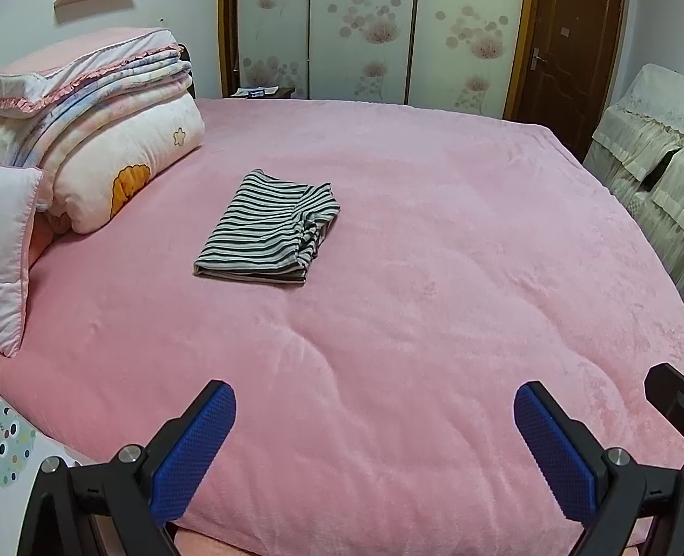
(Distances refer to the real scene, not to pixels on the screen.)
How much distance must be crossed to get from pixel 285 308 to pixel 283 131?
3.142ft

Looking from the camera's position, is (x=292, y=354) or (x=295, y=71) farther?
(x=295, y=71)

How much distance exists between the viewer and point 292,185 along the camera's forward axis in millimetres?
737

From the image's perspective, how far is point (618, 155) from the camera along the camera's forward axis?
4.128 feet

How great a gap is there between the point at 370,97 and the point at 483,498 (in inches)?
93.77

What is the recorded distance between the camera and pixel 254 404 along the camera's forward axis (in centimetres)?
39.0

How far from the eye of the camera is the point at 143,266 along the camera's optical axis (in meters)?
0.595

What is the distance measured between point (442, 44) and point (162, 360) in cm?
229.6

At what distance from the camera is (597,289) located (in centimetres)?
52.2

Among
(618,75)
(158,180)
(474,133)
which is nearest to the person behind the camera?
(158,180)

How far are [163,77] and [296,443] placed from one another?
103.1 cm

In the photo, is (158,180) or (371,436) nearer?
(371,436)

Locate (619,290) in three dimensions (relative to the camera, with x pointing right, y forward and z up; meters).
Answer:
(0.573, 0.515, -0.020)

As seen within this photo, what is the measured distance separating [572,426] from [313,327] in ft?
1.407

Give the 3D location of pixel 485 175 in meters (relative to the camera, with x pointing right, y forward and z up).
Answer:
(0.418, 0.885, 0.306)

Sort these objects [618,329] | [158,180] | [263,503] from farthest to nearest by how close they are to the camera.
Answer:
[158,180] > [618,329] > [263,503]

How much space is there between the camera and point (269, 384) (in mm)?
413

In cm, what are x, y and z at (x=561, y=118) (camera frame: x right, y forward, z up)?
(194.3, 227.9, 148.7)

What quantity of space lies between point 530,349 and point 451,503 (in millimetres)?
264

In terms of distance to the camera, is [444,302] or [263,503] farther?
[444,302]

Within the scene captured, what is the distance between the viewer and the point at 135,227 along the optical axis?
70.2 centimetres

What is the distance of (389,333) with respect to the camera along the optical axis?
47.5cm

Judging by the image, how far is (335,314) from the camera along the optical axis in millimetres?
504
